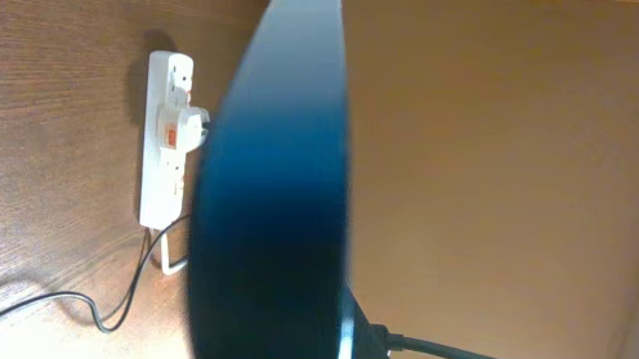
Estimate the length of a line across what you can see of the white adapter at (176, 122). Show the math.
Real span ≈ 20.6 cm
Edges: (169, 223), (181, 54)
Span in the image = √((181 - 169)² + (223 - 54)²) = 169 px
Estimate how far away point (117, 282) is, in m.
0.472
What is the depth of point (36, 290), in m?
0.355
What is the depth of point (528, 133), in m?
0.724
